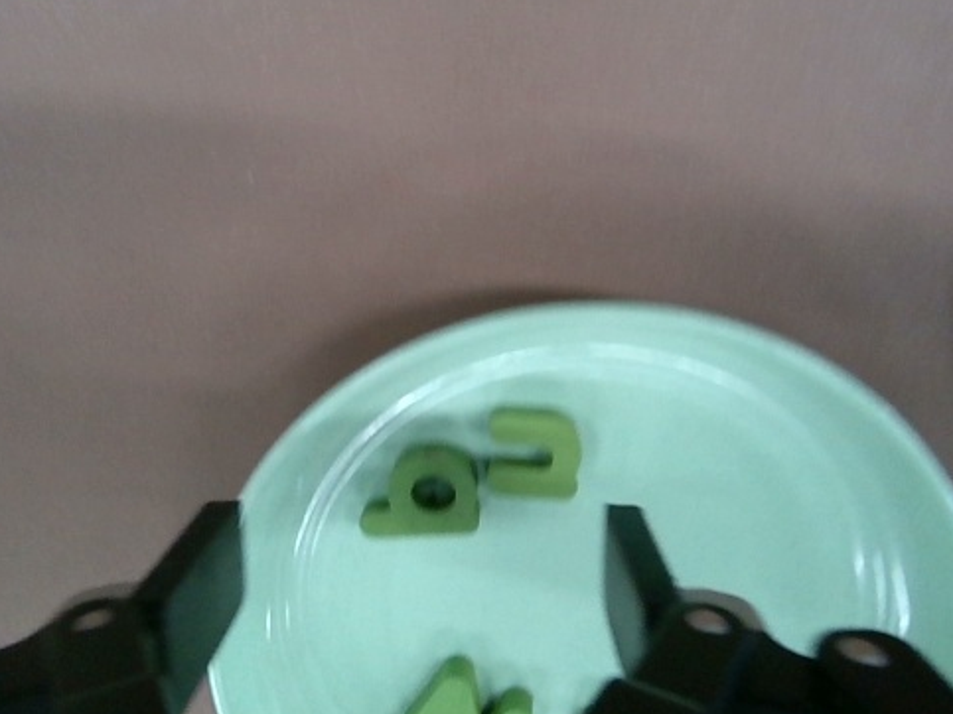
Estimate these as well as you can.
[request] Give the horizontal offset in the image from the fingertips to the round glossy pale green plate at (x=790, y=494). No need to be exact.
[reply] right: 95 mm
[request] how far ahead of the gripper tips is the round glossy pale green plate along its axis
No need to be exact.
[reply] 37 mm
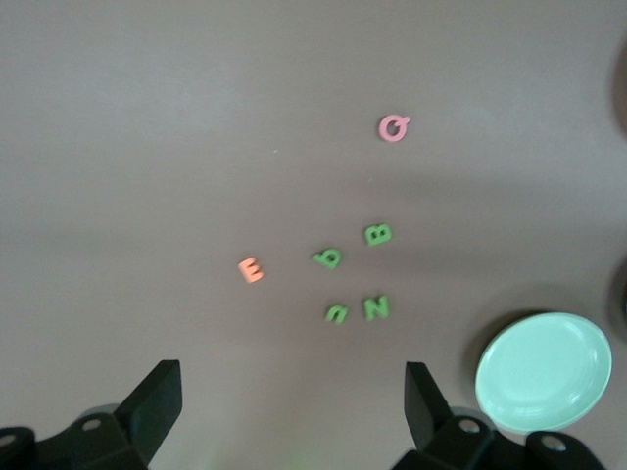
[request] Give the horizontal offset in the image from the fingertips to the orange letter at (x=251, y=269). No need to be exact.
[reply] left: 79 mm
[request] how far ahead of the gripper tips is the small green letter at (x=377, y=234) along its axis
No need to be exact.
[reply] 348 mm
